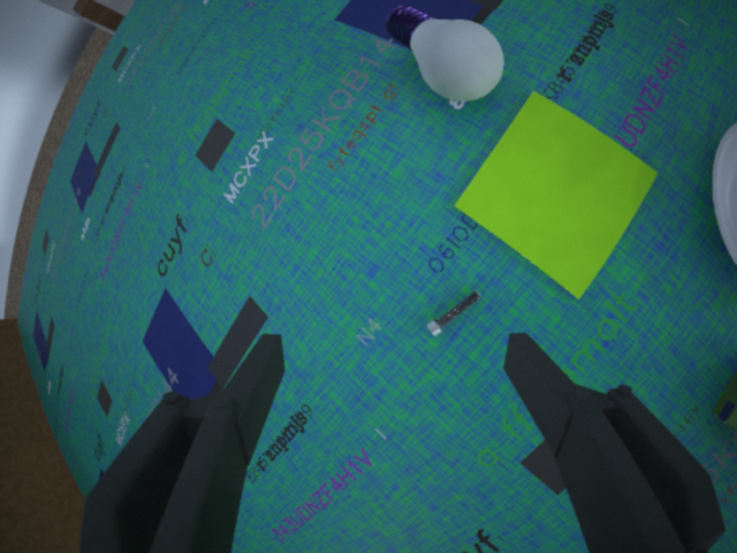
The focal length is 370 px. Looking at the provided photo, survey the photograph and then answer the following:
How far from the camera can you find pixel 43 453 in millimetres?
449

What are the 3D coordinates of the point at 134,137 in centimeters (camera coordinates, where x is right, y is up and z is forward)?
(-28.5, 16.9, 36.1)

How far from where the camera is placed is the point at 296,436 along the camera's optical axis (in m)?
0.251

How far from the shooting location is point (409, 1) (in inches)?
8.84

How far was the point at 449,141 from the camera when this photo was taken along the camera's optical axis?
212 millimetres

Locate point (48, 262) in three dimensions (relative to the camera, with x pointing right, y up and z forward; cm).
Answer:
(-57.4, 2.6, 48.2)

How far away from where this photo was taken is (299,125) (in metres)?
0.258

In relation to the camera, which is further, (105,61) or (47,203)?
(47,203)

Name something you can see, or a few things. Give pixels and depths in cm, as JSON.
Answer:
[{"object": "tile", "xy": [557, 192], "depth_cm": 18.3}, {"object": "bolt", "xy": [453, 313], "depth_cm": 20.2}, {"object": "bulb", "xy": [449, 52], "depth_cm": 16.4}]

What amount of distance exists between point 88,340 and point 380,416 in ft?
1.410

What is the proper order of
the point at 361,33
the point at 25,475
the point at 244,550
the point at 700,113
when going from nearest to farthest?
the point at 700,113
the point at 361,33
the point at 244,550
the point at 25,475

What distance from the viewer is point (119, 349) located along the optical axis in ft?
1.169

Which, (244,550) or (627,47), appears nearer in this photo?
(627,47)

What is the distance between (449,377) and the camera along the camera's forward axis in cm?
20.9

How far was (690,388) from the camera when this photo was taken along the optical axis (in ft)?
0.485

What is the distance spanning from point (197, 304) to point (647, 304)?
33.3 centimetres

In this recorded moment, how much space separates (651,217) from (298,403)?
260 millimetres

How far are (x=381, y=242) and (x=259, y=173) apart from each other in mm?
119
